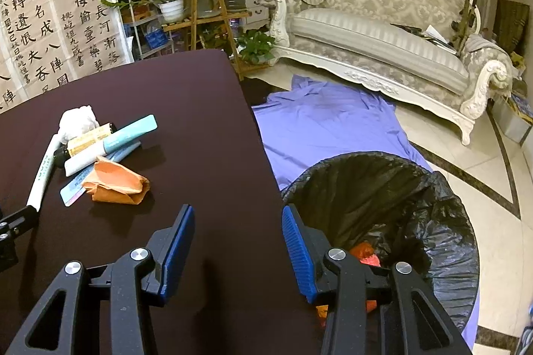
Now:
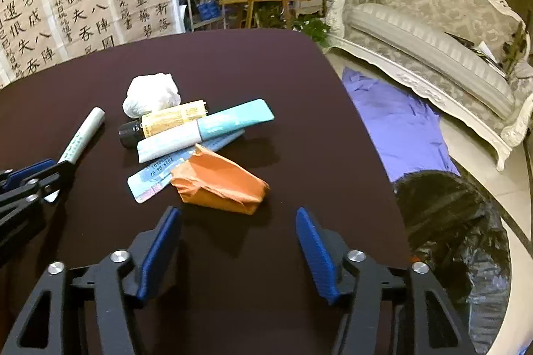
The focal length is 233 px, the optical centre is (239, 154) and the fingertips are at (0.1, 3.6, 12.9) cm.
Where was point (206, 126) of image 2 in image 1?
[108, 142]
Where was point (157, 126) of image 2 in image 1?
[78, 148]
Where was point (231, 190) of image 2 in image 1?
[120, 186]
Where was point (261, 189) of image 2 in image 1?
[139, 182]
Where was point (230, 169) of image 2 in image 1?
[119, 170]
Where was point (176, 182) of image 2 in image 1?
[85, 185]
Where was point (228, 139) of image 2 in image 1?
[128, 150]
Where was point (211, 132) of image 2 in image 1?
[111, 146]
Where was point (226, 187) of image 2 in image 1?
[117, 184]
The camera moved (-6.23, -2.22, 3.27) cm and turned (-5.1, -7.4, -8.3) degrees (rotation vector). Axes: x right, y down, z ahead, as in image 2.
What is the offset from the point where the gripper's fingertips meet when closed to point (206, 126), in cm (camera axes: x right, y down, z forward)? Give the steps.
In image 1: (108, 142)
Lens distortion: too large to triangulate
Depth ≈ 15.5 cm
Right of the camera = (x − centre x) × depth ÷ focal length = (206 − 239) × 15.5 ÷ 233 = -2.2 cm
Down from the camera = (y − centre y) × depth ÷ focal length = (126 − 154) × 15.5 ÷ 233 = -1.9 cm
From the fingertips = (right, down, depth) − fingertips = (-2.2, -1.9, 15.5) − (0.1, 3.6, 12.9) = (-2.3, -5.5, 2.6) cm
Between the fingers? no
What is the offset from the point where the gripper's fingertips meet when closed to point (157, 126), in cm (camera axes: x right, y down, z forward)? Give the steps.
In image 1: (78, 148)
Lens distortion: too large to triangulate
Depth ≈ 16.0 cm
Right of the camera ≈ -6.0 cm
Down from the camera ≈ -2.0 cm
From the fingertips = (right, down, depth) − fingertips = (-6.0, -2.0, 16.0) − (0.1, 3.6, 12.9) = (-6.1, -5.6, 3.1) cm
Between the fingers? no
